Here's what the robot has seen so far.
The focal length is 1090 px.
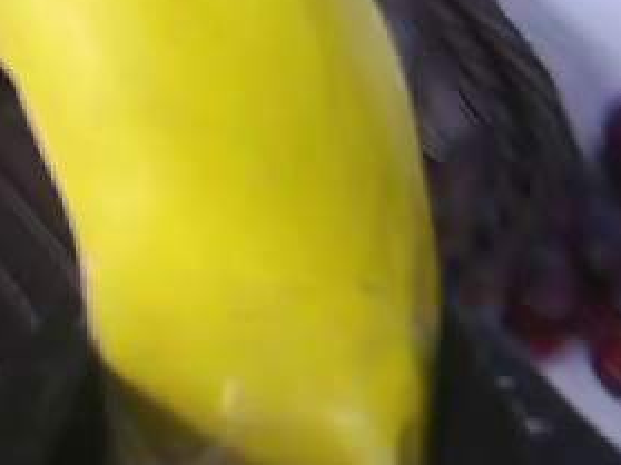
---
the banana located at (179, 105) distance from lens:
8.6 cm
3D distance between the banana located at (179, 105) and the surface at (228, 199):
0.9 cm
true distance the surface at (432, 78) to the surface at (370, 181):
22.5 cm
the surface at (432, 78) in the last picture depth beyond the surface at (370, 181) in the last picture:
21.9 cm
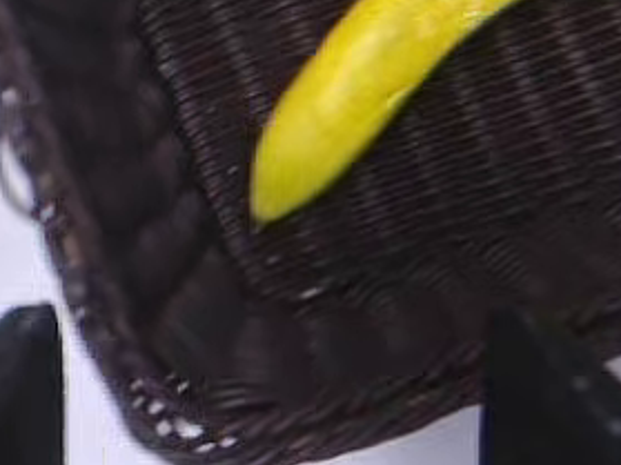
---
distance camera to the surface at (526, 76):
39.3 cm
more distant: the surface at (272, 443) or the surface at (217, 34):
the surface at (217, 34)
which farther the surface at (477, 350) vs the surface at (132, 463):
the surface at (132, 463)
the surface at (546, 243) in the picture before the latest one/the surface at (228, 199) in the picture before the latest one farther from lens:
the surface at (546, 243) in the picture before the latest one
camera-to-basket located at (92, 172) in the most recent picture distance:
32.6 cm
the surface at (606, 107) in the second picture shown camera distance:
39.2 cm
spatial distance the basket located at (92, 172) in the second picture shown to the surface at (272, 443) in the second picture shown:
9.6 cm
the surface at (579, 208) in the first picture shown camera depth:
32.2 cm
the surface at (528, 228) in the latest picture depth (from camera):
38.4 cm
